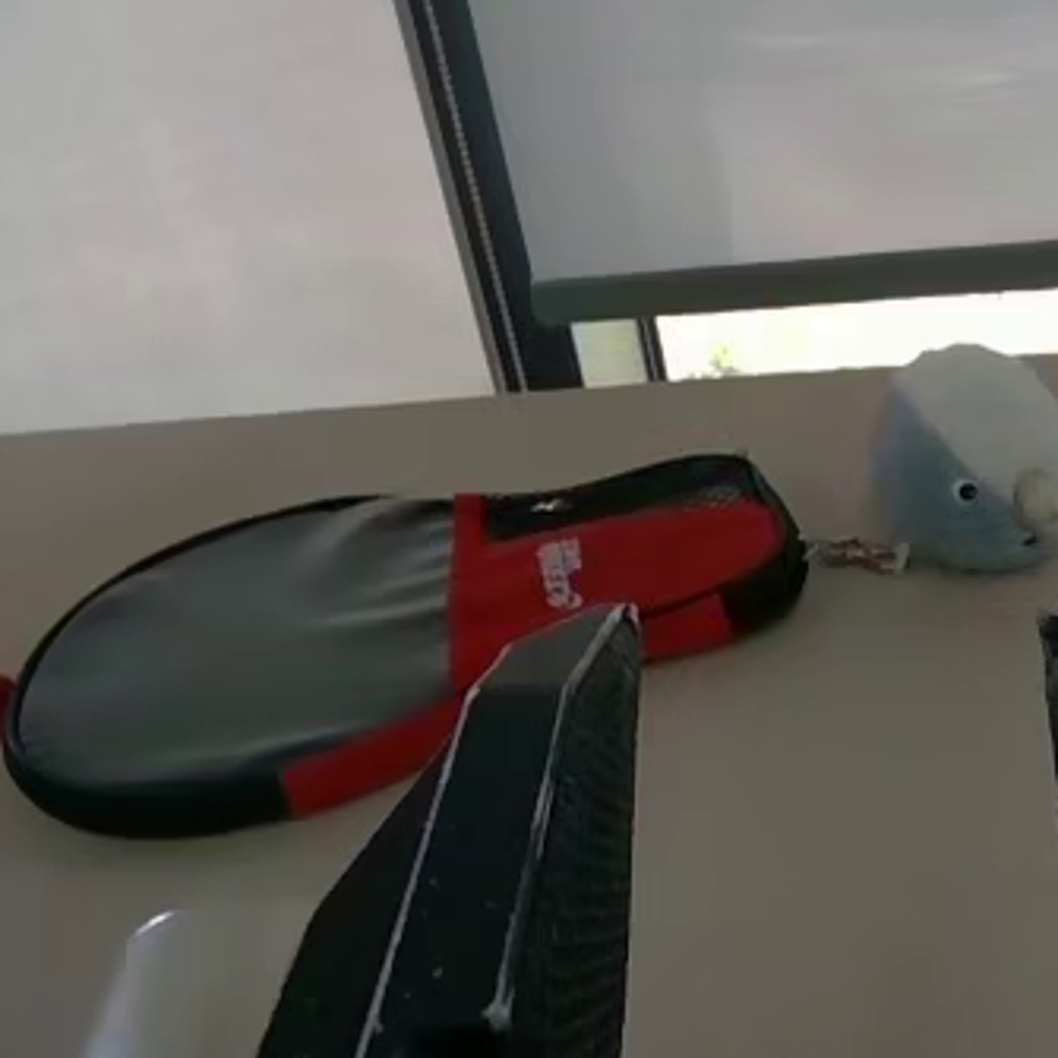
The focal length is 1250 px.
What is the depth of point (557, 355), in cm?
80.7
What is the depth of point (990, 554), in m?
0.412
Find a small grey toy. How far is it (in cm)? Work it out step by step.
Location: (977, 456)
Endpoints: (977, 345), (977, 573)
Size in the image = 573 - 345 = 228 px
Actual size ≈ 7.9 cm
Depth = focal length × actual size / size in the image = 1250 × 7.9 / 228 = 43.3 cm
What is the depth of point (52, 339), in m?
0.904
